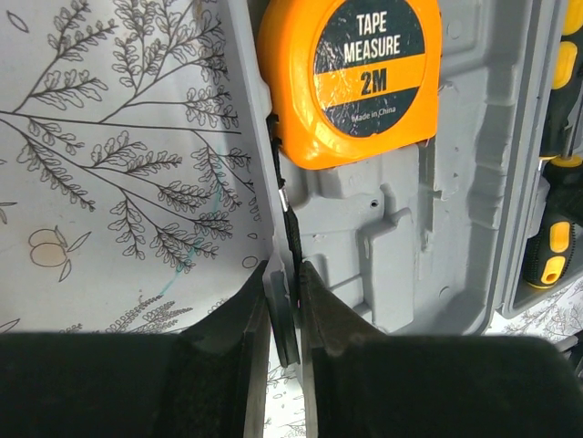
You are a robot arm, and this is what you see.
Estimate how far from the lens the spot at pixel (567, 146) is.
Options: 308mm | 541mm | 949mm | 176mm
-> 176mm
Given the spot at pixel (516, 94) and the spot at pixel (289, 88), return the one closer to the camera.
Options: the spot at pixel (289, 88) | the spot at pixel (516, 94)
-> the spot at pixel (289, 88)
Quick sanity check: the spot at pixel (353, 69) more than 220mm out from the camera?
Options: No | Yes
-> No
I want to know how far the spot at pixel (24, 18) is from the camera.
Options: 87mm | 348mm | 174mm | 695mm
-> 87mm
Tell me how far into the scene the spot at pixel (236, 38) sits, measured from the camera.
Options: 53mm | 92mm
-> 92mm
